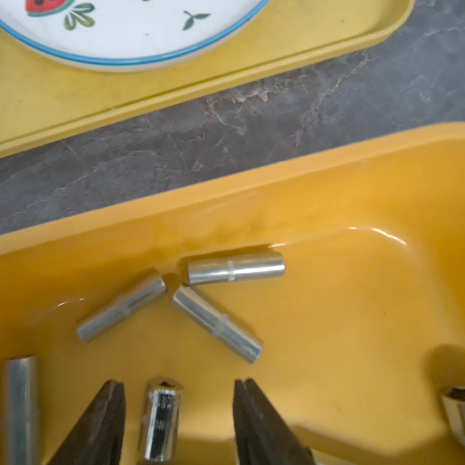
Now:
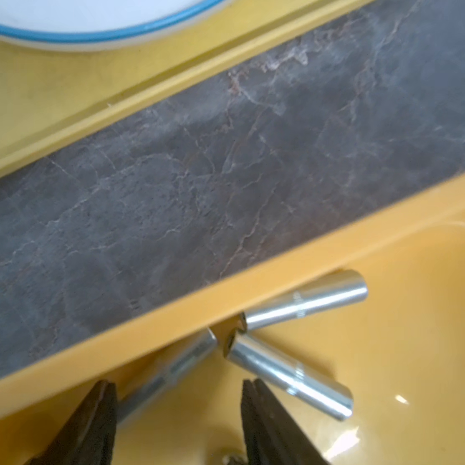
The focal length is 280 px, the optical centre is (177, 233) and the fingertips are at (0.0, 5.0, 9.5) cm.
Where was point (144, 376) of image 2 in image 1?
[107, 307]
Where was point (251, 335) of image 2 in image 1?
[191, 288]
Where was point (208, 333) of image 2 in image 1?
[159, 280]
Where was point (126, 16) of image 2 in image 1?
[135, 51]
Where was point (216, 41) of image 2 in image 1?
[200, 77]
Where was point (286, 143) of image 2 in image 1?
[243, 156]
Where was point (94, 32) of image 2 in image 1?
[110, 58]
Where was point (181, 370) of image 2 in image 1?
[135, 306]
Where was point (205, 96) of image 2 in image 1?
[187, 114]
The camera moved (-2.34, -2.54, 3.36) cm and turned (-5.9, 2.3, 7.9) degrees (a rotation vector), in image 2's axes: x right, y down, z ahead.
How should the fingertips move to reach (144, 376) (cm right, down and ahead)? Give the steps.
In image 1: (107, 307)
Lens distortion: small
Without the rotation = (107, 307) rotated by (5.9, -2.3, -7.9) degrees = (106, 287)
Parallax in y = 287 - 376 = -89 px
Pixels from centre = 287 - 233 = 54 px
Depth = (focal length * move down - pixels from centre * move ahead) / parallax = (280 * (-2.54) - 54 * 3.36) / (-89) = (-711.2 - 181.44) / (-89) = -892.64 / (-89) = 10.0 cm
Right of the camera ~ -1.2 cm
Down from the camera ~ 4.8 cm
Offset = (right, down, depth) - fingertips = (-1.2, 4.8, 10.0) - (0.0, 5.0, 9.5) = (-1.2, -0.2, 0.5) cm
Between the fingers? maybe
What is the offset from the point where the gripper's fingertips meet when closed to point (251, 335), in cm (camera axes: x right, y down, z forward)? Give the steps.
In image 1: (191, 288)
Lens distortion: small
Without the rotation = (191, 288) rotated by (5.9, -2.3, -7.9) degrees = (185, 257)
Parallax in y = 257 - 335 = -78 px
Pixels from centre = 257 - 233 = 24 px
Depth = (focal length * move down - pixels from centre * move ahead) / parallax = (280 * (-2.54) - 24 * 3.36) / (-78) = (-711.2 - 80.64) / (-78) = -791.84 / (-78) = 10.2 cm
Right of the camera ~ 2.7 cm
Down from the camera ~ 3.5 cm
Offset = (right, down, depth) - fingertips = (2.7, 3.5, 10.2) - (0.0, 5.0, 9.5) = (2.7, -1.5, 0.7) cm
Between the fingers? maybe
